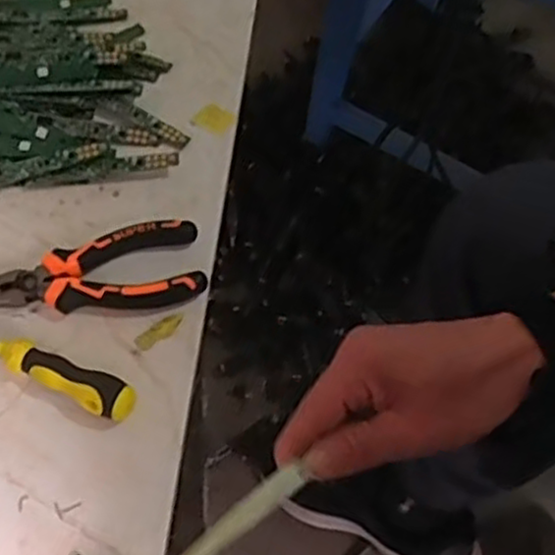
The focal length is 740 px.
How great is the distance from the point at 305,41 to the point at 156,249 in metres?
0.688

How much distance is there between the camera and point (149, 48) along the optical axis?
1.792ft

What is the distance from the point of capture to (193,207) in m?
0.472

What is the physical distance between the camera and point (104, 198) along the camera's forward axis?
0.477 m

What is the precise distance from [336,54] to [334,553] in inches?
22.36

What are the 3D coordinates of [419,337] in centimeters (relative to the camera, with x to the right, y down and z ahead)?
(6.8, 3.0, 35.6)

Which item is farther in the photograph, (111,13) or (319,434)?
(111,13)

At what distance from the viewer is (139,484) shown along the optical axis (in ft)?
1.246

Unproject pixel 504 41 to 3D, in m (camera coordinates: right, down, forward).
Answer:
(0.300, -0.308, 1.040)

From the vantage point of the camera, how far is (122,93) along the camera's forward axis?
51.0 centimetres

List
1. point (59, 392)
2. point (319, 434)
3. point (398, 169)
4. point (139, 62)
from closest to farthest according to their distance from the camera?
point (319, 434), point (59, 392), point (139, 62), point (398, 169)

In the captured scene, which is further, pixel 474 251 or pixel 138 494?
pixel 474 251

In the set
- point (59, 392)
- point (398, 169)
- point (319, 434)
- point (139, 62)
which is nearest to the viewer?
point (319, 434)

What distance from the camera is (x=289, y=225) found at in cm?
90.4

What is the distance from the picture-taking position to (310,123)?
0.946m

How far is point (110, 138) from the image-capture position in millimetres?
499

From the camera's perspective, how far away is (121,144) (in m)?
0.496

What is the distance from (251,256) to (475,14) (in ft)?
1.467

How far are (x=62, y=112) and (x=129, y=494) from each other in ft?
0.862

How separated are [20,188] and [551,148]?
2.336ft

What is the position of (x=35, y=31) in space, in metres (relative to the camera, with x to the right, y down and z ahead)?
(-0.170, -0.170, 0.531)

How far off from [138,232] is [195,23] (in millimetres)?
195

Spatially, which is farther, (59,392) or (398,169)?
(398,169)
